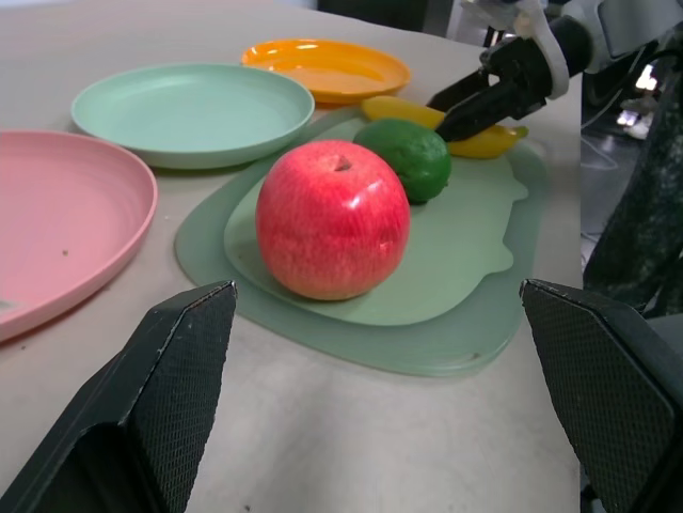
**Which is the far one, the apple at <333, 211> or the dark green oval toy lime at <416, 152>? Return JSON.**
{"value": "dark green oval toy lime"}

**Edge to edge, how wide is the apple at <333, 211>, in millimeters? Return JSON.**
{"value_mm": 72}

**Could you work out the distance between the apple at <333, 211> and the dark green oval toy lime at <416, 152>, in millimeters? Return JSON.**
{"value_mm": 115}

